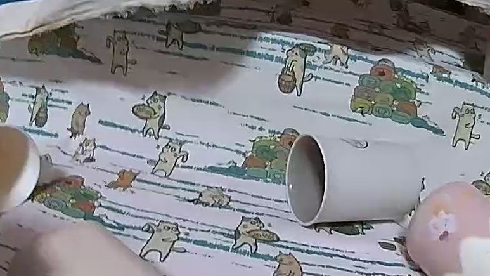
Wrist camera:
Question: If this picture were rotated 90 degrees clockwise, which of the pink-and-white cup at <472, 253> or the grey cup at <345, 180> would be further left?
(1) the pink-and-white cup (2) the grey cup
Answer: (1) the pink-and-white cup

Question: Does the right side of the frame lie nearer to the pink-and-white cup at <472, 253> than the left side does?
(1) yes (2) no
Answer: (1) yes

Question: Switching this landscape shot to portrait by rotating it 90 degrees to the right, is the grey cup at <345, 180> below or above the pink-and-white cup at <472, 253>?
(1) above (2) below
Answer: (1) above

